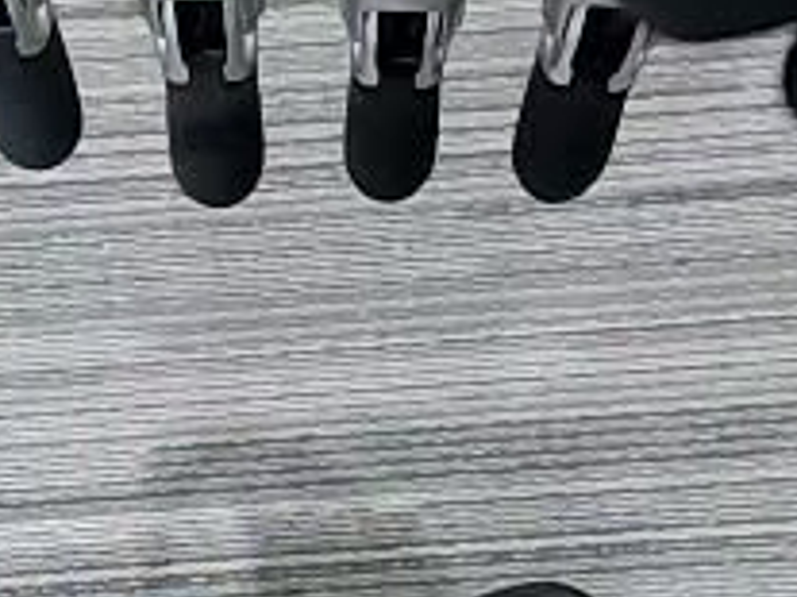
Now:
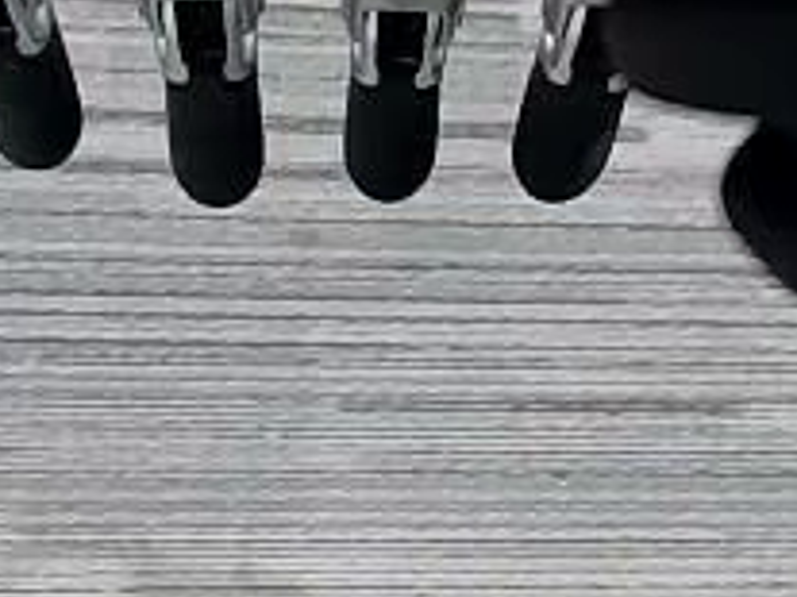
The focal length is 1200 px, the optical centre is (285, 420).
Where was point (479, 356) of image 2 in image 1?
hidden
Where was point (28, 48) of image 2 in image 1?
on the gripper
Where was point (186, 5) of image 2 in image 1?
on the gripper
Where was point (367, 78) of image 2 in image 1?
on the gripper
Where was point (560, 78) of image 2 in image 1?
on the gripper
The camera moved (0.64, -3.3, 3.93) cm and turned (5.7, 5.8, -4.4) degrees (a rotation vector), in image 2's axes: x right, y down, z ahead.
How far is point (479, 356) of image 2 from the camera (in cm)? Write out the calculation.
In image 1: hidden, so can't triangulate
Depth by eye ≈ 60.9 cm
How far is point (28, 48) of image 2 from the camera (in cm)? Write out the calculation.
In image 1: it moves with the camera, so can't triangulate
Depth by eye ≈ 15.5 cm
